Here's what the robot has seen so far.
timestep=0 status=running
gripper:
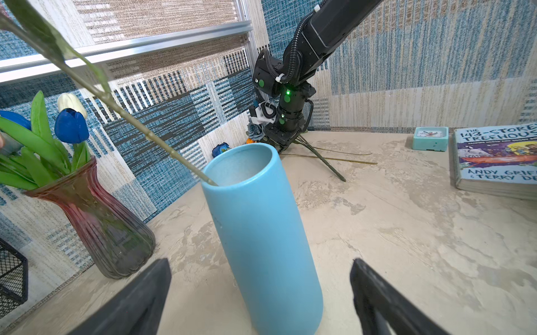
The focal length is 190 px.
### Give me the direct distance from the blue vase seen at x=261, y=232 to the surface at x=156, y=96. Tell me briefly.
About 536 mm, straight-line.

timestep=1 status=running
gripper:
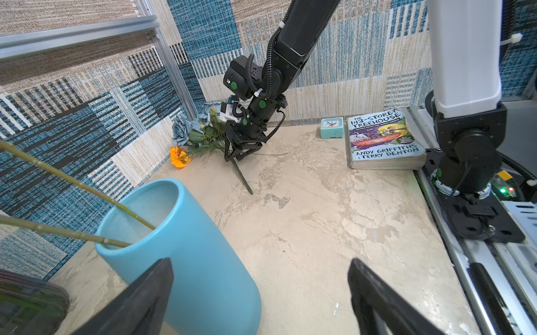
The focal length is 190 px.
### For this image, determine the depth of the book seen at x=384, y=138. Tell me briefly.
About 437 mm from the camera.

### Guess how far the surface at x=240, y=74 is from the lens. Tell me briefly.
Maybe 389 mm.

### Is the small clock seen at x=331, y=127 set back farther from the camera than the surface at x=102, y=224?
yes

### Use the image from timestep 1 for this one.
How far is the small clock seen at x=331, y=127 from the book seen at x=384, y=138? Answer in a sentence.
My estimate is 133 mm.

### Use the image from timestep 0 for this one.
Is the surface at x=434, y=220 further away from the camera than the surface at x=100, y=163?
no

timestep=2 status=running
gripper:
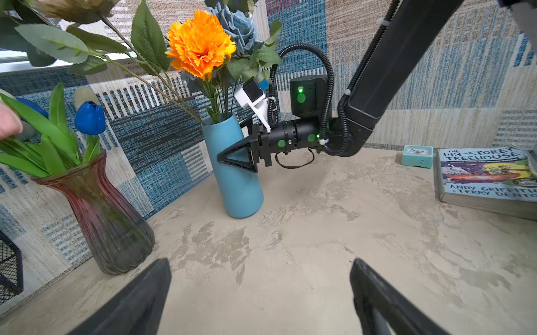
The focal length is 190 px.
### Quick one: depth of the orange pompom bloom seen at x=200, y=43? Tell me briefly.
Estimated at 276 mm.

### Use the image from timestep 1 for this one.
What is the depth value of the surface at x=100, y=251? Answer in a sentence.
I'd say 125 mm.

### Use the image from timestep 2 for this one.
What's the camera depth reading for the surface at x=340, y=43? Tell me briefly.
Estimated at 589 mm.

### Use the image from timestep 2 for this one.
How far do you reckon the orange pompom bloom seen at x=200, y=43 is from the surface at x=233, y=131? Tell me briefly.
152 mm

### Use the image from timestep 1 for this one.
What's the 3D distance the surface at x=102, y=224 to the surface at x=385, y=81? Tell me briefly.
Roughly 675 mm.

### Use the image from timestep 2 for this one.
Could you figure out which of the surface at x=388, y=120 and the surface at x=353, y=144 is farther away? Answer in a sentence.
That would be the surface at x=388, y=120.

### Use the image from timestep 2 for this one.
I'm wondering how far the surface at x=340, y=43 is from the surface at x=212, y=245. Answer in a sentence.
That's roughly 652 mm.

